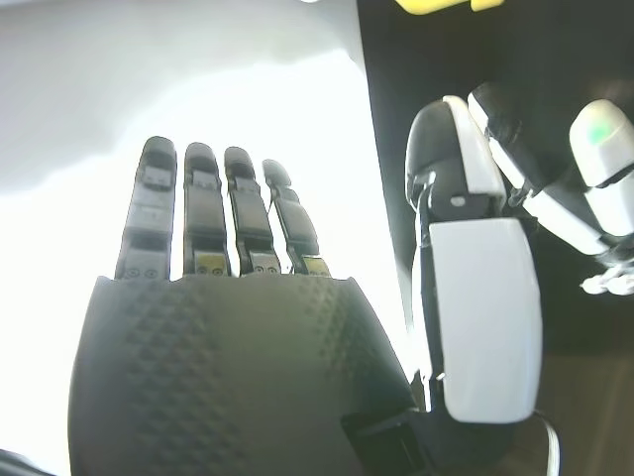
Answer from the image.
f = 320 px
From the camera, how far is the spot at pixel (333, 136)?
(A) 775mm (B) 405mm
B
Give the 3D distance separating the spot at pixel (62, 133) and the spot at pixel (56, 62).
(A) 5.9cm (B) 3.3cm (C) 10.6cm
A
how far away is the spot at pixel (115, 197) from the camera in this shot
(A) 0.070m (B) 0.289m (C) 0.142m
B
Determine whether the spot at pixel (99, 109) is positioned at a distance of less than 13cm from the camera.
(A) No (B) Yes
A
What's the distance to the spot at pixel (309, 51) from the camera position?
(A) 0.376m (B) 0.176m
A
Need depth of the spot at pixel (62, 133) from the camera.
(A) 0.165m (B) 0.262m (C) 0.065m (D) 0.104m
B
